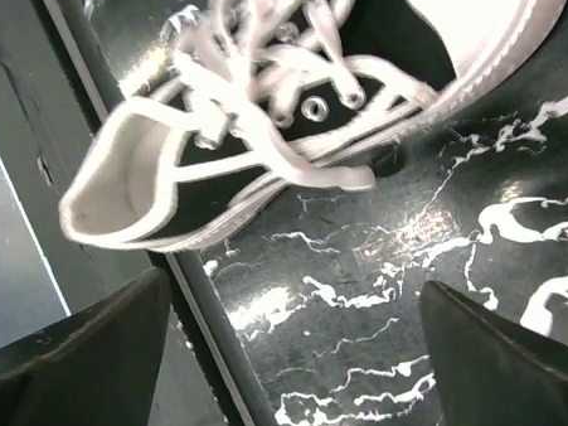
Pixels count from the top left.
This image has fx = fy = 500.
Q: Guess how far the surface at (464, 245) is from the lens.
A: 8.8 in
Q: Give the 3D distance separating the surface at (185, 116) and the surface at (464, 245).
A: 5.3 in
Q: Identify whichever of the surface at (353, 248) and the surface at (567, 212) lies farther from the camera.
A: the surface at (353, 248)
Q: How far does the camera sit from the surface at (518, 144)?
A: 8.0 in
